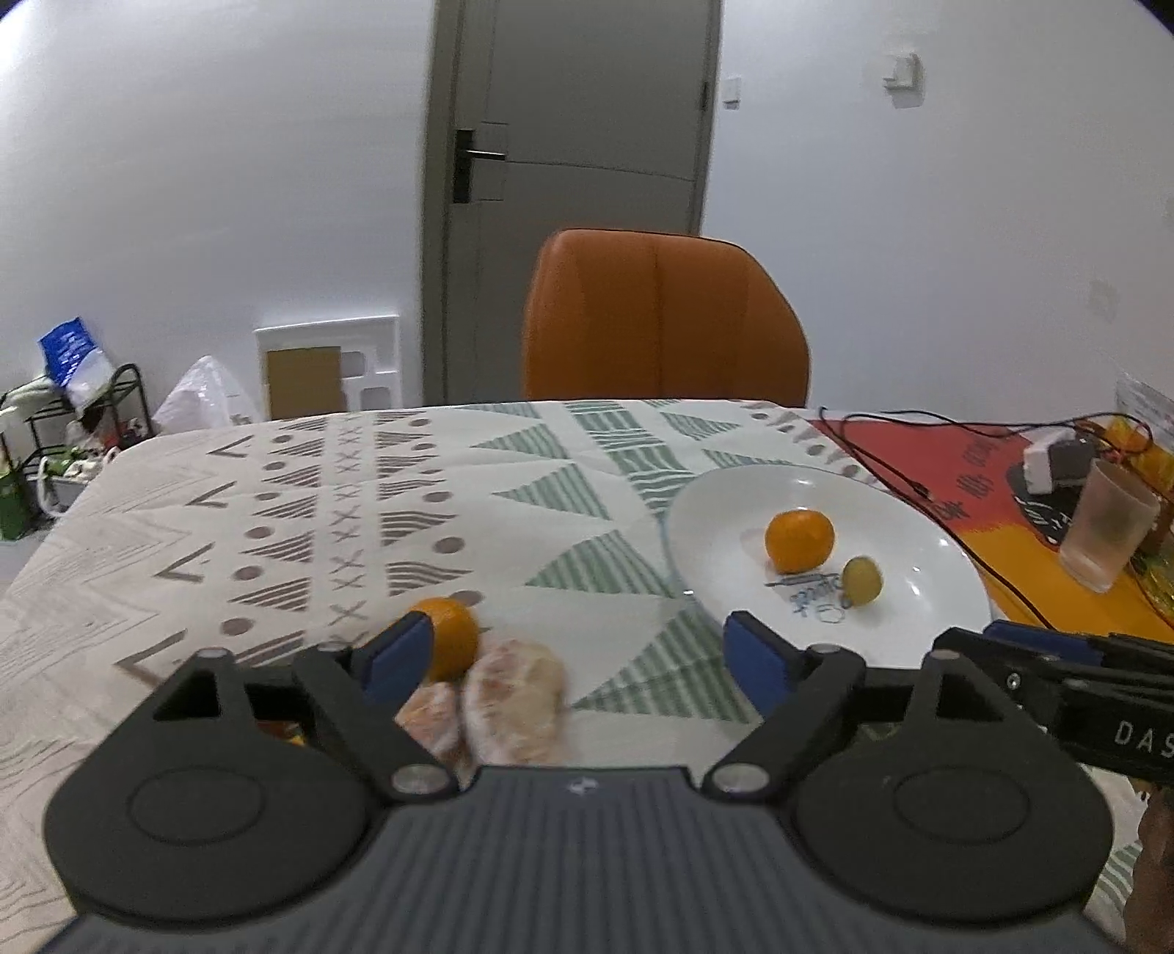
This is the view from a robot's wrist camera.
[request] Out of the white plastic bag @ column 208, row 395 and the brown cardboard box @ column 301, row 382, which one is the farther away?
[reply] brown cardboard box
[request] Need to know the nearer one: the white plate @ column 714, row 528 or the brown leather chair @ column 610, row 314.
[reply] white plate
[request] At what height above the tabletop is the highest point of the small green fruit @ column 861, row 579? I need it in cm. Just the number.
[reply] 2.7
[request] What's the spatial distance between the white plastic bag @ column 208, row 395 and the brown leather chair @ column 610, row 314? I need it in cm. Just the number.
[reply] 120.6
